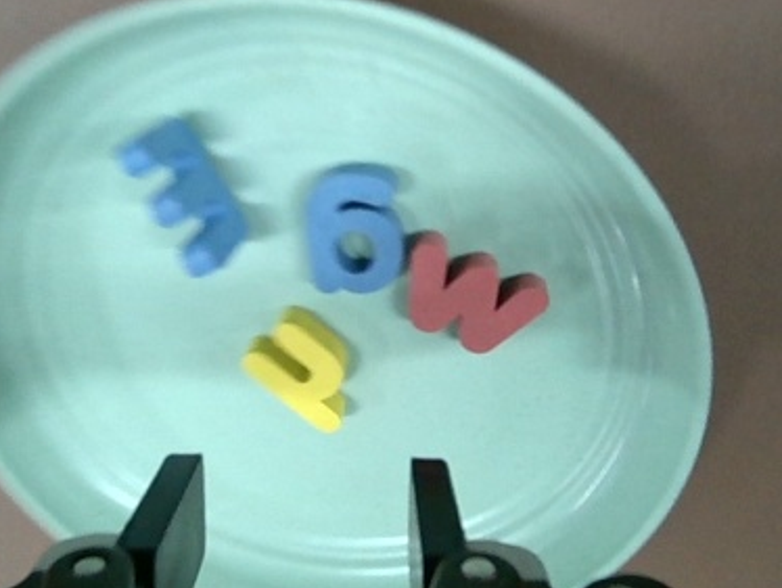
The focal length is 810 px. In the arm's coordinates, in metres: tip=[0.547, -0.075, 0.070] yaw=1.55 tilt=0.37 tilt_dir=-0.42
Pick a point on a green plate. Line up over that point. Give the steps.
Green plate: pixel (59, 340)
Going straight down, the gripper lands at: (353, 345)
Offset right in the image ≈ -0.087 m
Offset up in the image ≈ -0.004 m
Image right, in the arm's axes = (cos(yaw), sin(yaw)) = (cos(1.55), sin(1.55)) = (0.021, 1.000)
Image up, in the arm's axes = (-sin(yaw), cos(yaw)) = (-1.000, 0.021)
Move = offset right * image right + offset up * image up = -0.087 * (0.021, 1.000) + (-0.004) * (-1.000, 0.021) = (0.002, -0.087) m
Target = tip + move = (0.547, -0.075) + (0.002, -0.087) = (0.549, -0.162) m
Distance to move = sqrt(0.002^2 + (-0.087)^2) = 0.087 m
Lined up before the move (within 0.02 m)? 0.087 >= 0.02, so no
